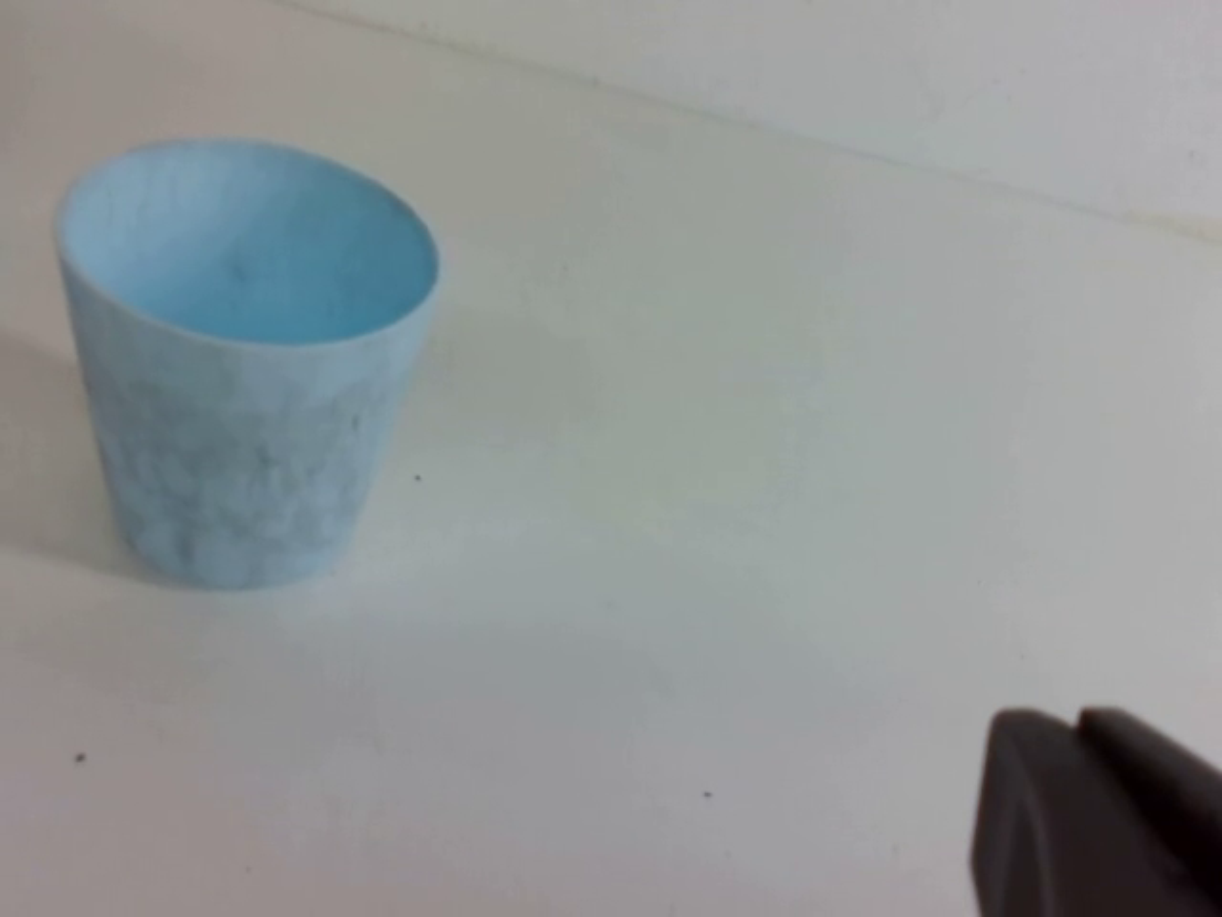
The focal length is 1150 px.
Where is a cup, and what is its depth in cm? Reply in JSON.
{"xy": [249, 281], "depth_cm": 28.3}
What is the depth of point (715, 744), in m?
0.292
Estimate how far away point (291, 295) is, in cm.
28.7
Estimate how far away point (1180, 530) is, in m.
0.423
